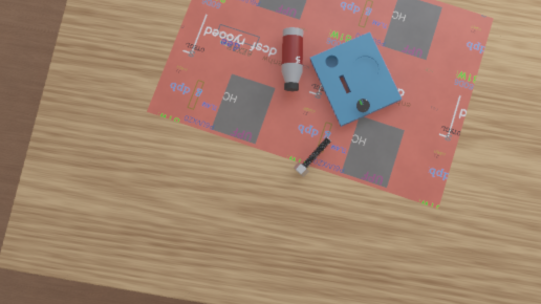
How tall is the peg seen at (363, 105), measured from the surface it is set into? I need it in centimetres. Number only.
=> 0.7
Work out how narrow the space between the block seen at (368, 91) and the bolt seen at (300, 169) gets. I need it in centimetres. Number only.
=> 3.6
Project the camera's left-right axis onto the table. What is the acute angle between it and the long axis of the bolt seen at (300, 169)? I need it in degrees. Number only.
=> 47
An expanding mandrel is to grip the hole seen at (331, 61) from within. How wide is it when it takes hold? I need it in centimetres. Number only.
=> 2.7
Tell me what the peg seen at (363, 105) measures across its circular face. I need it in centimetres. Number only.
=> 2.7
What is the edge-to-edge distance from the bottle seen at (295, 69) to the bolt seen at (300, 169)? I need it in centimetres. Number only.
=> 11.0
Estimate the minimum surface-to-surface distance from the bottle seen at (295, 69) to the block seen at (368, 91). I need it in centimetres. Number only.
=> 1.4
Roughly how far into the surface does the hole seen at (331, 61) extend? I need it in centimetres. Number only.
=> 1.7
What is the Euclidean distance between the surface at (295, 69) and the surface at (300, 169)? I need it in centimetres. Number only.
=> 20.0
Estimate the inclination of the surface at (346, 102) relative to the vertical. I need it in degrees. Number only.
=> 90
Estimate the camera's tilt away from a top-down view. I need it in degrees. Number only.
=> 8
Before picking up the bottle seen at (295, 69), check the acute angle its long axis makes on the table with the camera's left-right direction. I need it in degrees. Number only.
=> 88
